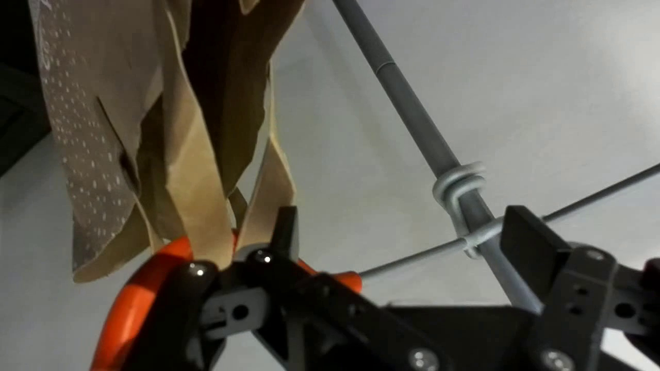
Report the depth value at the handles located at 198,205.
~132 mm
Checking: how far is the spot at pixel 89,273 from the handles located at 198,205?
~187 mm
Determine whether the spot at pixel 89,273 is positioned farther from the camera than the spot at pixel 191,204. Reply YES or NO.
YES
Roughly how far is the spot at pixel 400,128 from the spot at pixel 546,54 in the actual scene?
~217 mm
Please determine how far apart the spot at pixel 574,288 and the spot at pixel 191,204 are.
~116 mm
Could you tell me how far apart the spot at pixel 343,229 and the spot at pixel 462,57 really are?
~318 mm
